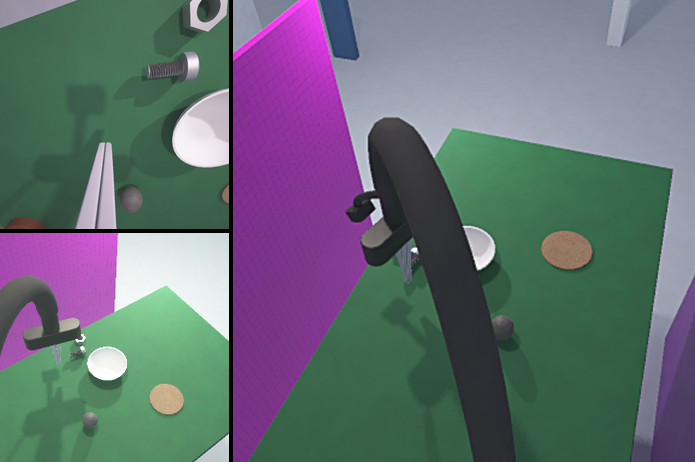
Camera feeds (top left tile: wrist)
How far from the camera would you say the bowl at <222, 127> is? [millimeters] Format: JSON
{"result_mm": 203}
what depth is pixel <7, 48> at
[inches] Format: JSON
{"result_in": 6.3}
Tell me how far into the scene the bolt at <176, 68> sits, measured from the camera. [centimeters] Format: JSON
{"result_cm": 14.7}
